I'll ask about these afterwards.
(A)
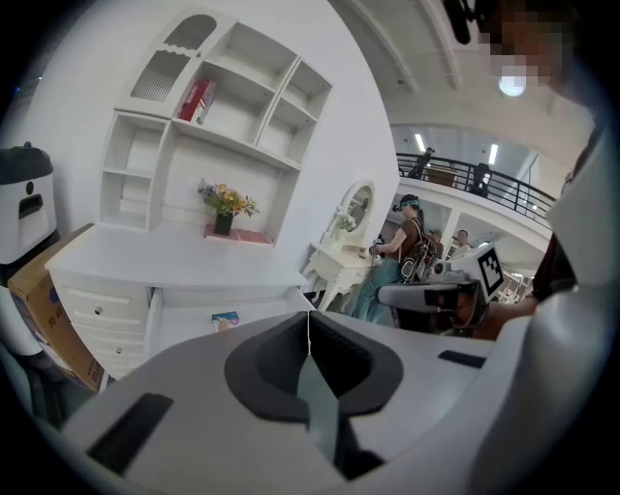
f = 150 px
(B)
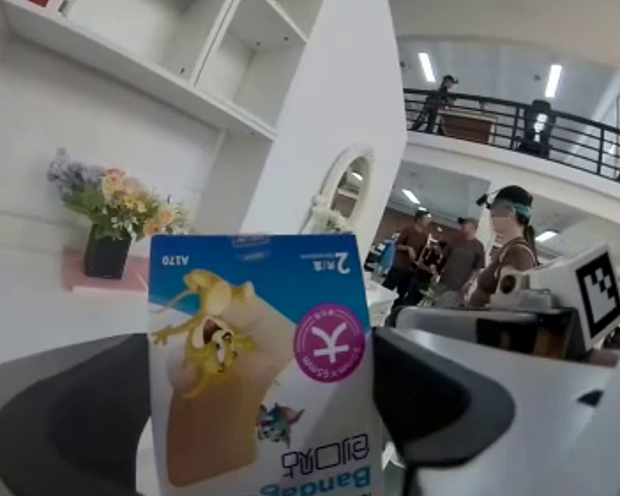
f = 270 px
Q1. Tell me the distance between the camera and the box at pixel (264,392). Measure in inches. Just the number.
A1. 3.1

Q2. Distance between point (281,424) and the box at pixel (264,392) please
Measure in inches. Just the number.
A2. 0.5

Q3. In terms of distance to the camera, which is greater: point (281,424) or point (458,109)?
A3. point (458,109)

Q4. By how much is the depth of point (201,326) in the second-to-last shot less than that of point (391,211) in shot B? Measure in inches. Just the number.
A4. 217.1

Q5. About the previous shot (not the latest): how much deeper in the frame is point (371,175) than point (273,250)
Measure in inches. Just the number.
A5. 27.9

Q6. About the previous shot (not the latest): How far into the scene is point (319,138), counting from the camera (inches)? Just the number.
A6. 39.4

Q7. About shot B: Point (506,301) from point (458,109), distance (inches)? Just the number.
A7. 200.5

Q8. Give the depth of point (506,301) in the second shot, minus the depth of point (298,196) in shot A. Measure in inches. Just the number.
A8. -35.6

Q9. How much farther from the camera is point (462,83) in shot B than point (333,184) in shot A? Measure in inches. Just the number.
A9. 122.3

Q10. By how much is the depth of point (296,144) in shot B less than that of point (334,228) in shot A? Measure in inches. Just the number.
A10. 12.6

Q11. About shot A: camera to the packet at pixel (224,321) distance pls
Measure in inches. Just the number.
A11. 16.0

